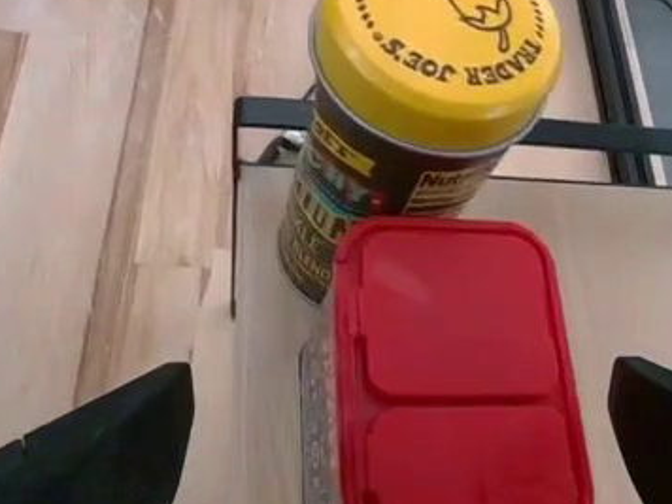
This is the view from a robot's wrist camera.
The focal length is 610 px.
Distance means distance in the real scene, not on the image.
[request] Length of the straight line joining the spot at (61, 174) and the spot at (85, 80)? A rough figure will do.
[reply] roughly 72 mm
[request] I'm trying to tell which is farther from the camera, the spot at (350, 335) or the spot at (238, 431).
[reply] the spot at (238, 431)
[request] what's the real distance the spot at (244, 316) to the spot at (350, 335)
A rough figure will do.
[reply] roughly 89 mm
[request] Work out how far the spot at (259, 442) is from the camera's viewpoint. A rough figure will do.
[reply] roughly 182 mm
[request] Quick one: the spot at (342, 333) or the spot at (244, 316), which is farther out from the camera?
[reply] the spot at (244, 316)
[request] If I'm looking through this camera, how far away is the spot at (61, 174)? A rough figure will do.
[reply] roughly 374 mm
